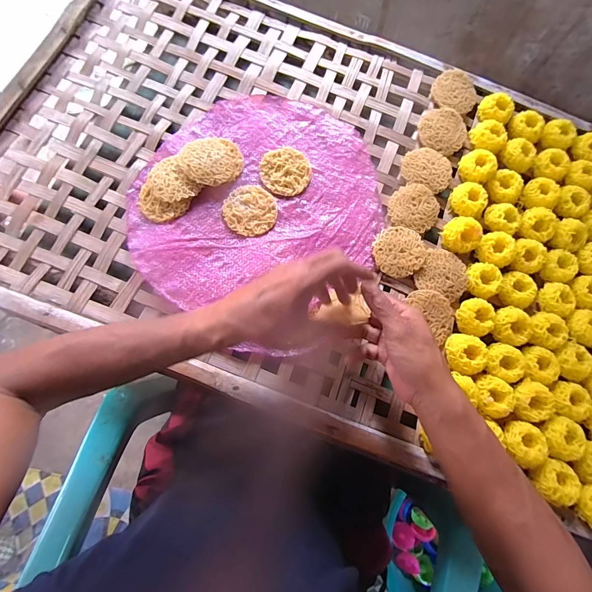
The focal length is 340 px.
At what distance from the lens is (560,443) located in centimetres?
40.7

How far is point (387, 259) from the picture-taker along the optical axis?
0.462 m

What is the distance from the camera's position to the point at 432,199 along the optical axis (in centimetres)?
48.7

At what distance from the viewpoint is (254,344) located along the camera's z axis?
43.4cm

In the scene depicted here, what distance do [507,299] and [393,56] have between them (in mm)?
427

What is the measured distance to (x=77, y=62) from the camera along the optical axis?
516 millimetres

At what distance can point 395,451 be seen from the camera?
410 mm

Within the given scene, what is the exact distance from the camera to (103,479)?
46.0 cm

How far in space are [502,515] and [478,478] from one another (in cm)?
3.1

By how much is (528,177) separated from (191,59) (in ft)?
1.841

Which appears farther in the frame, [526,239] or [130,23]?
[130,23]

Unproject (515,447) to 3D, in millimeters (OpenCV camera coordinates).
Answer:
(262, 181, 406)

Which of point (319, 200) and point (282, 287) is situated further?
point (319, 200)

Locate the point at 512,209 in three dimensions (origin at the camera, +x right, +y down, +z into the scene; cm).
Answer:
(31.7, -12.6, 49.3)

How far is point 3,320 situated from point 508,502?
134.7 centimetres

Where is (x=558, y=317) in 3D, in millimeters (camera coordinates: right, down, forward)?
(354, 28, 455)

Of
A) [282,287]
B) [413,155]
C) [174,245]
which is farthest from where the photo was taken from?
[413,155]

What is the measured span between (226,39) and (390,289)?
0.475 metres

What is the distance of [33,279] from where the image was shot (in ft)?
1.475

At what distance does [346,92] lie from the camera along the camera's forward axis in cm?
53.2

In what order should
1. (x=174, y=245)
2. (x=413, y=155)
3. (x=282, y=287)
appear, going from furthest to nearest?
(x=413, y=155)
(x=174, y=245)
(x=282, y=287)

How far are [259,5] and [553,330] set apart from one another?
2.219 ft

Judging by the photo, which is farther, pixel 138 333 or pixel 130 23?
pixel 130 23
